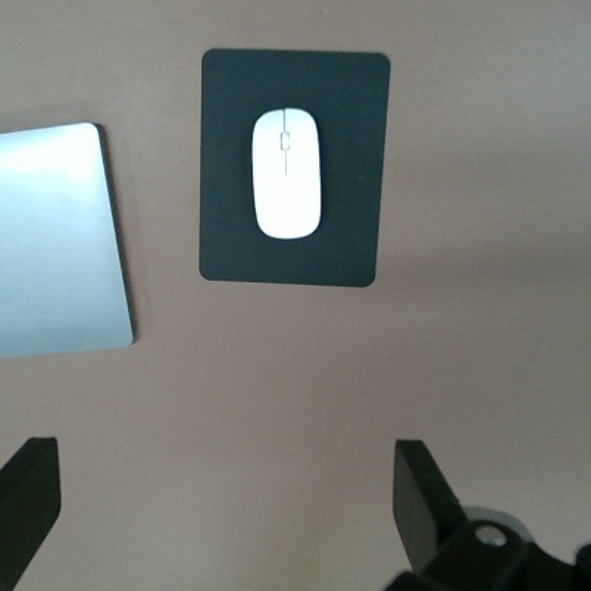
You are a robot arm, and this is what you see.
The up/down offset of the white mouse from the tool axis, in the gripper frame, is 0.13 meters up.
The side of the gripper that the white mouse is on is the right.
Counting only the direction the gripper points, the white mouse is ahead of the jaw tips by 0.33 meters.
